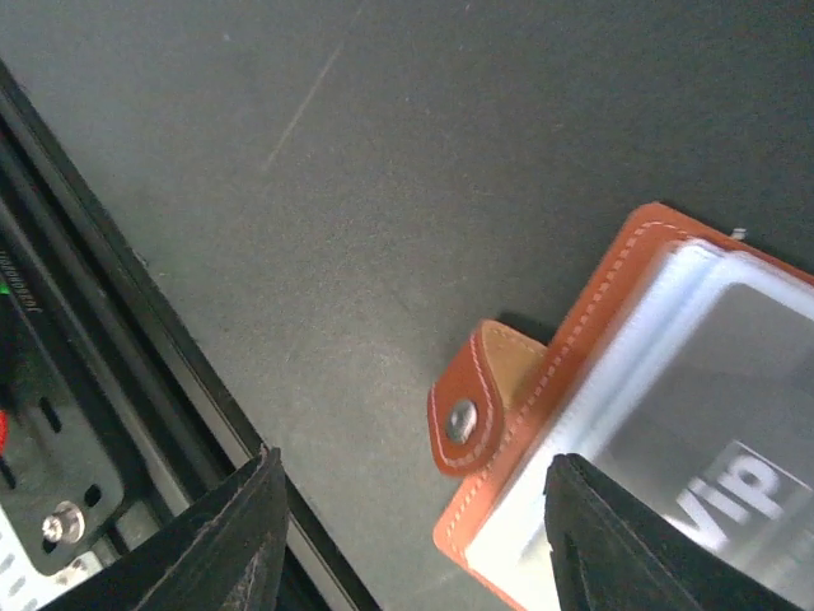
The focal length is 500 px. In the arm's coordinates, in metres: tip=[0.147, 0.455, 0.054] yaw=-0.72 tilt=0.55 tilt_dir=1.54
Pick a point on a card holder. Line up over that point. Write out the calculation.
Card holder: pixel (598, 306)
Going straight down, the gripper lands at: (449, 447)
Gap right in the image ≈ 0.031 m
Gap up in the image ≈ 0.033 m
Image right, in the arm's axes = (cos(yaw), sin(yaw)) = (cos(-0.72), sin(-0.72)) = (0.752, -0.659)
Image up, in the arm's axes = (-sin(yaw), cos(yaw)) = (0.659, 0.752)
Move = gap right * image right + gap up * image up = 0.031 * (0.752, -0.659) + 0.033 * (0.659, 0.752) = (0.045, 0.004) m
Target = tip + move = (0.147, 0.455) + (0.045, 0.004) = (0.192, 0.459) m
Length of the move = sqrt(0.045^2 + 0.004^2) = 0.045 m
Lined up already (within 0.02 m)? 0.045 >= 0.02, so no
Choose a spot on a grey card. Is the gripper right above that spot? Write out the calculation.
Grey card: pixel (731, 446)
Going straight down, the gripper lands at: (449, 447)
Gap right in the image ≈ 0.058 m
Gap up in the image ≈ 0.004 m
Image right, in the arm's axes = (cos(yaw), sin(yaw)) = (cos(-0.72), sin(-0.72)) = (0.752, -0.659)
Image up, in the arm's axes = (-sin(yaw), cos(yaw)) = (0.659, 0.752)
Move = gap right * image right + gap up * image up = 0.058 * (0.752, -0.659) + 0.004 * (0.659, 0.752) = (0.046, -0.035) m
Target = tip + move = (0.147, 0.455) + (0.046, -0.035) = (0.193, 0.420) m
Length of the move = sqrt(0.046^2 + (-0.035)^2) = 0.058 m
Lined up (within 0.02 m)? 0.058 >= 0.02, so no
